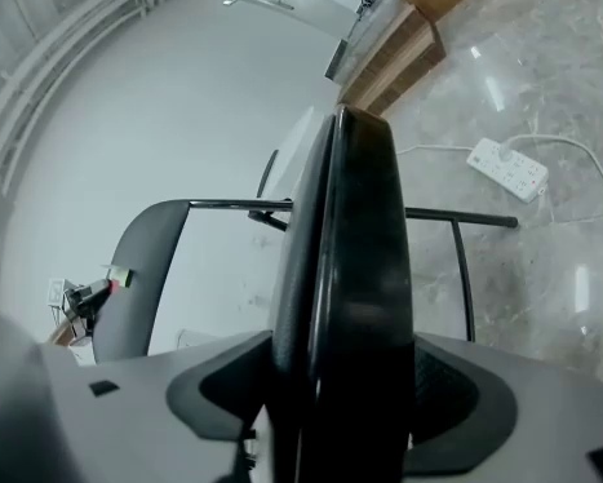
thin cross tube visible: 1
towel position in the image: no towel visible
